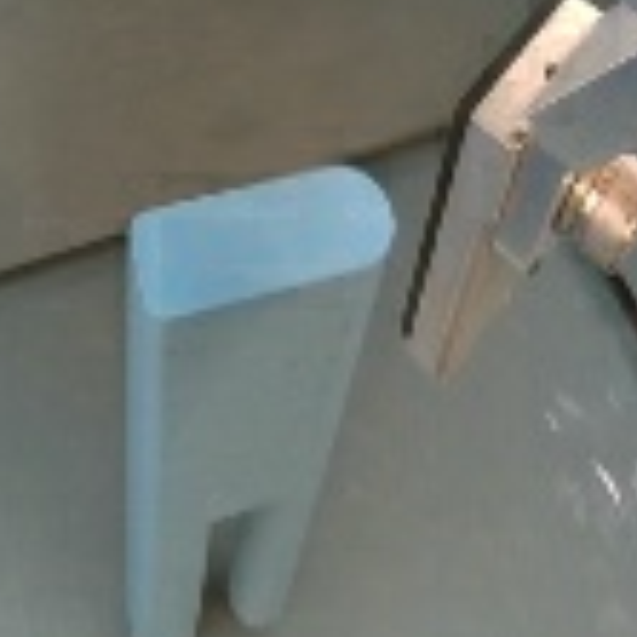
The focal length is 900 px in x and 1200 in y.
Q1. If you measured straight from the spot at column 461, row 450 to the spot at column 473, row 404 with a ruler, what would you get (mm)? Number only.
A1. 16

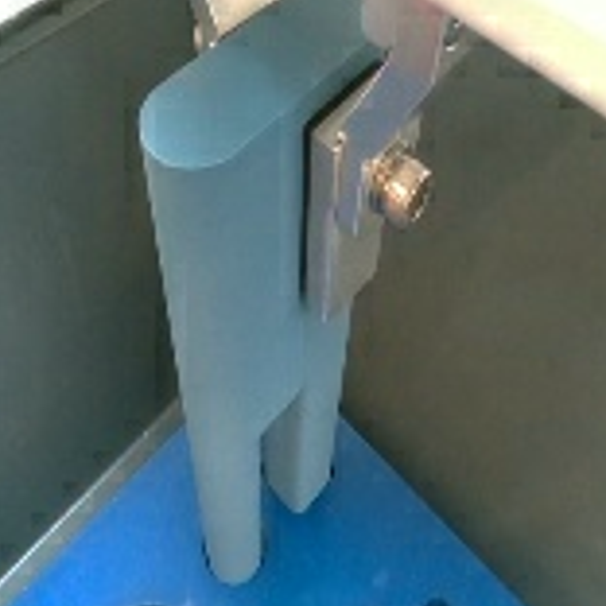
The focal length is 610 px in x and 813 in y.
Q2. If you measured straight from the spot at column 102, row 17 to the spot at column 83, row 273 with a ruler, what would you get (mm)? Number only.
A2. 76

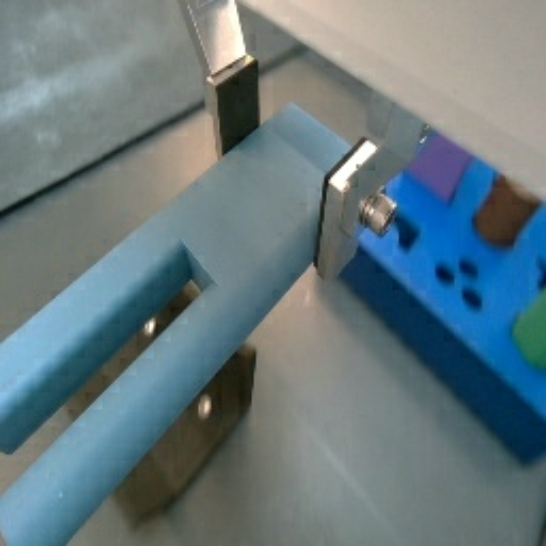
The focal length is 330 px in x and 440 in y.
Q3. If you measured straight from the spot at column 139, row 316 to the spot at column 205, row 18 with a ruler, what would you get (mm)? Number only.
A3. 89

